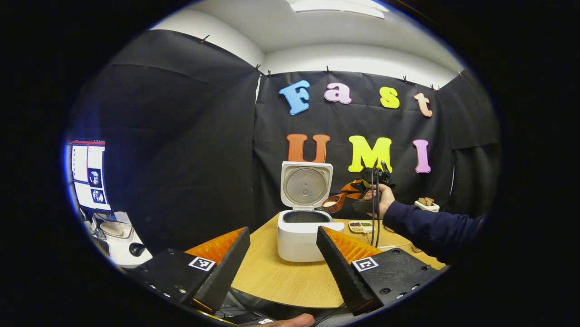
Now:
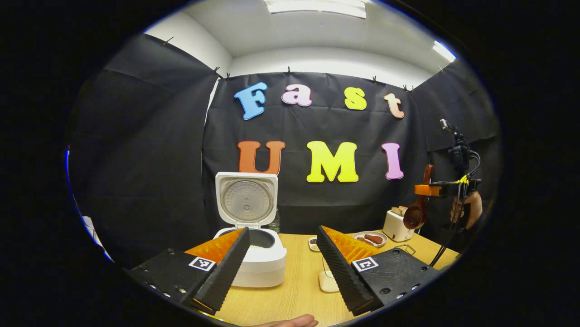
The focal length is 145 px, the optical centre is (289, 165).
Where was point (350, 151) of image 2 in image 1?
[386, 145]
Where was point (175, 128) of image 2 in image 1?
[227, 122]
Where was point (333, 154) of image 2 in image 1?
[371, 148]
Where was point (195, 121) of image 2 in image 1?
[245, 115]
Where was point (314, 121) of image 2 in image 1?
[354, 118]
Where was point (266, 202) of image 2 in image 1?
[321, 188]
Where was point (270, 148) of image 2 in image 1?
[316, 141]
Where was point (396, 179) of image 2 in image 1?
[424, 173]
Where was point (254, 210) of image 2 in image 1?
[311, 194]
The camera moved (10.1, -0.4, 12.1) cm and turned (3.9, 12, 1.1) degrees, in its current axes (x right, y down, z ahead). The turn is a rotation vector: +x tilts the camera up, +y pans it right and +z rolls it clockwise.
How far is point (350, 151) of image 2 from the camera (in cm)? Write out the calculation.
Match in image 1: (386, 145)
Lens distortion: too large to triangulate
Depth ≈ 87.6 cm
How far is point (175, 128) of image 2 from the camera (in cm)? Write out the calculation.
Match in image 1: (227, 122)
Lens distortion: too large to triangulate
Depth ≈ 61.3 cm
